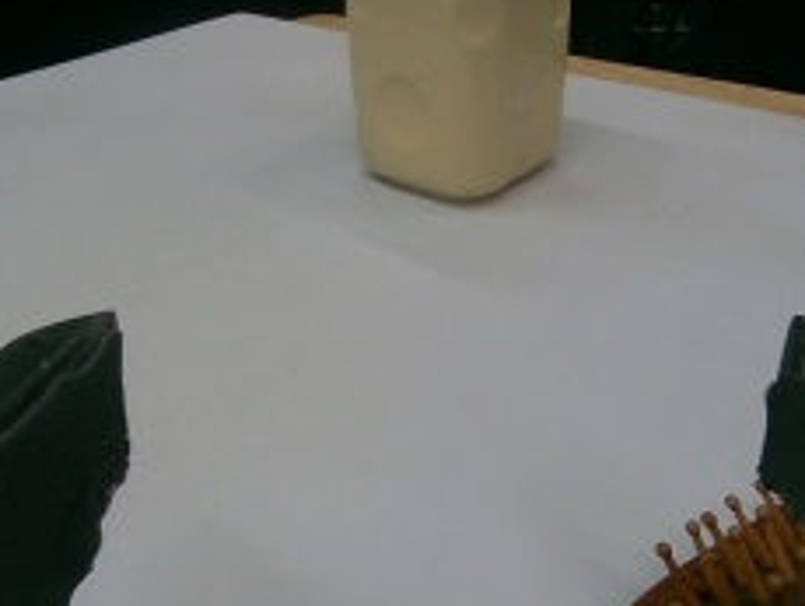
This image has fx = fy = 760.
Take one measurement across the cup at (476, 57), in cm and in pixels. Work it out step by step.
Real span ≈ 9.6 cm
Opposite edges: (351, 57), (565, 57)
Span in the image = 565 − 351 = 214 px
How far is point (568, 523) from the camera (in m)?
0.197
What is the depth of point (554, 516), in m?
0.200
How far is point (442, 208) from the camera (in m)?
0.353
